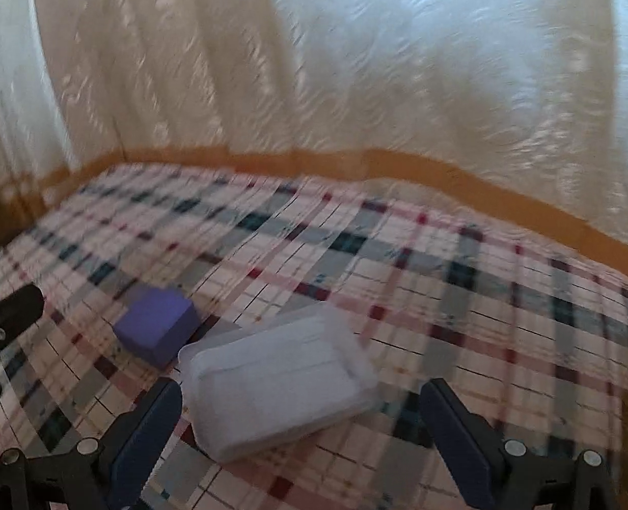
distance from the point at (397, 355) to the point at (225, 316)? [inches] 4.0 inches
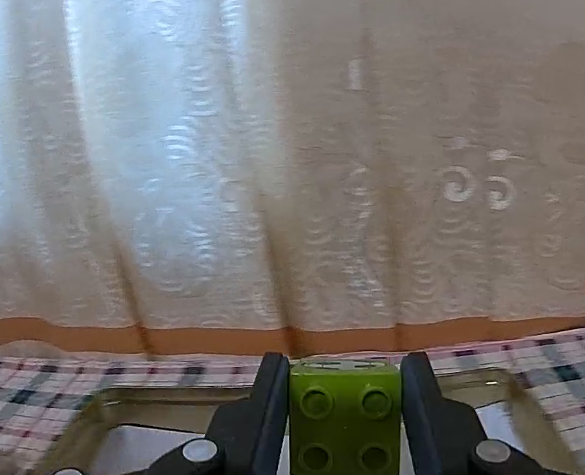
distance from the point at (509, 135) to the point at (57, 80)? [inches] 15.7 inches
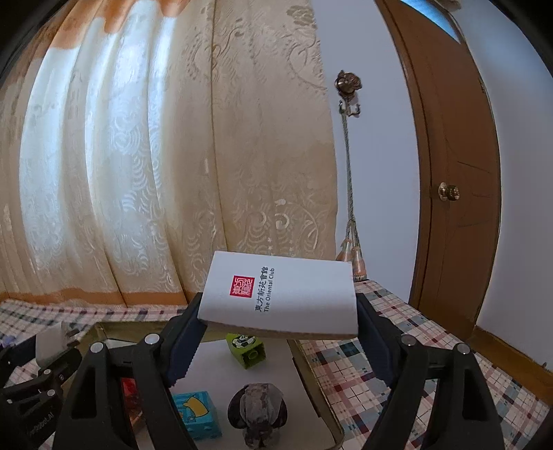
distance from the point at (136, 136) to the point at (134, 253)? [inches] 8.2 inches
